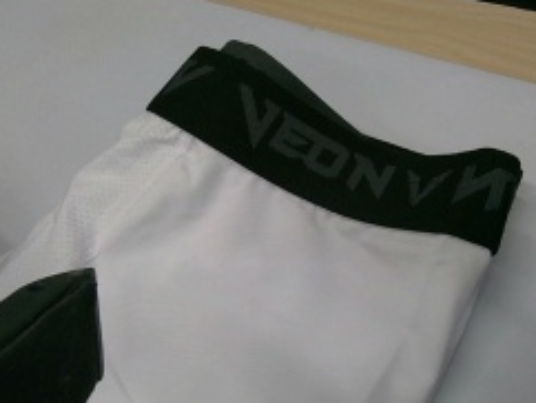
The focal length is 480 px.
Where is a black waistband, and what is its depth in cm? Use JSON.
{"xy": [393, 187], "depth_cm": 17.7}
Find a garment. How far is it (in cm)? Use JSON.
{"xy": [286, 242], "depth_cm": 18.0}
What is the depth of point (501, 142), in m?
0.209
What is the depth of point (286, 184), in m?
0.183
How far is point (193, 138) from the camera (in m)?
0.190
